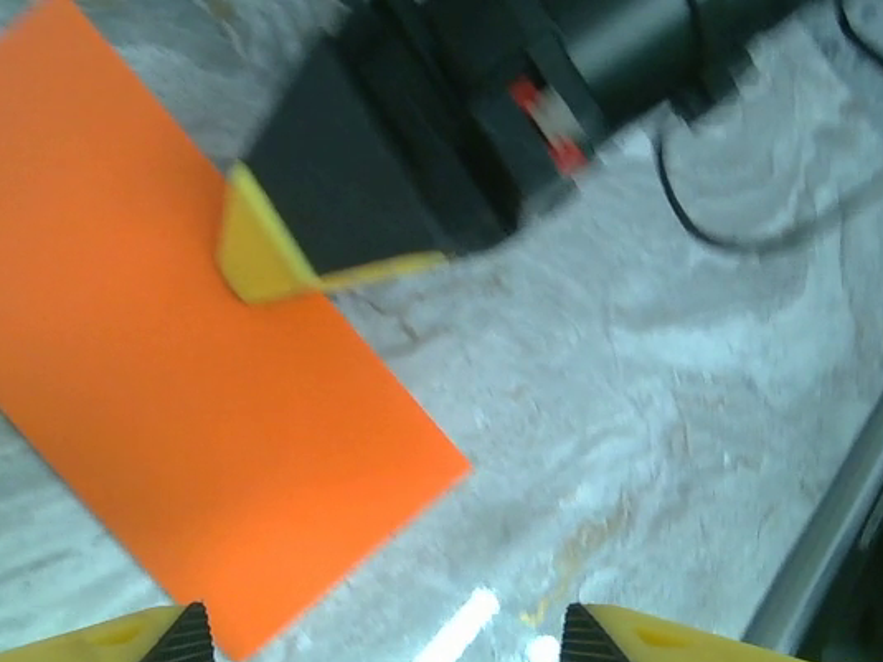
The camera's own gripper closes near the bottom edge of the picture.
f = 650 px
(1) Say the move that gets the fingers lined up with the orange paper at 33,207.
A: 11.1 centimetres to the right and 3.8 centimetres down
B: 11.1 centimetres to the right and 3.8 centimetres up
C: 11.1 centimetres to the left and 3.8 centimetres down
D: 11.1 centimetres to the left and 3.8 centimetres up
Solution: D
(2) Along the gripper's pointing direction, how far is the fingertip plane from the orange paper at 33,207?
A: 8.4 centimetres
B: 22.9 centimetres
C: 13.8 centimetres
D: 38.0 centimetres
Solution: C
